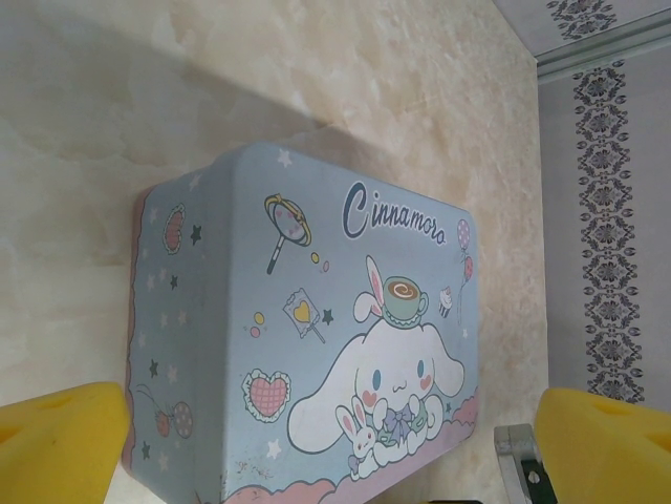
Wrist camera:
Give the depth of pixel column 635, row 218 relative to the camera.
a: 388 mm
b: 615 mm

b

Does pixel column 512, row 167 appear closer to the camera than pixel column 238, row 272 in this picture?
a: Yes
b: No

b

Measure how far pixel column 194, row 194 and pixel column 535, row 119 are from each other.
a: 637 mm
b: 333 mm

a

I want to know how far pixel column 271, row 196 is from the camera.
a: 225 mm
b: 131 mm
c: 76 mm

b

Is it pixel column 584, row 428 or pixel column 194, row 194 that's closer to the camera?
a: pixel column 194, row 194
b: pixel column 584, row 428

b

